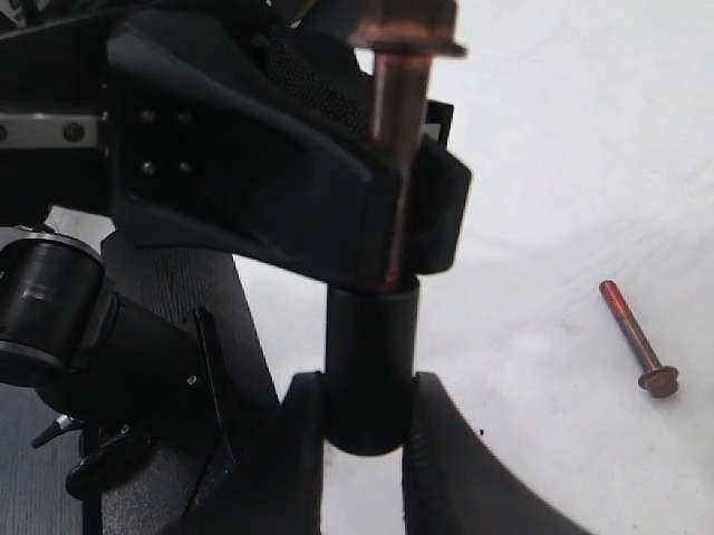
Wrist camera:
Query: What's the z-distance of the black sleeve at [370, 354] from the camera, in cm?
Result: Approx. 9.9 cm
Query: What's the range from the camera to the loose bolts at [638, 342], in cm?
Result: Approx. 30.5 cm
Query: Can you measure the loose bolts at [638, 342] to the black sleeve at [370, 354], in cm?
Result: Approx. 25.7 cm
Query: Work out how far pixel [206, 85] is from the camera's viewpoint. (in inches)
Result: Approx. 3.6 in
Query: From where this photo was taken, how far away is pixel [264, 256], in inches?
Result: Approx. 4.1 in
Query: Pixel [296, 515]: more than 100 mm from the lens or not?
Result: Nope
